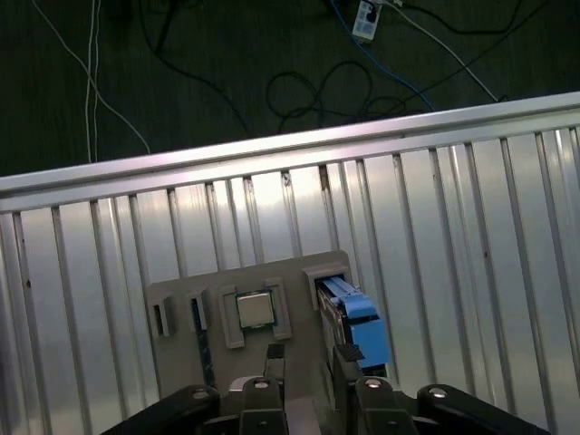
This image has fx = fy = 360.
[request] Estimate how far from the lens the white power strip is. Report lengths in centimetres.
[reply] 122.9cm
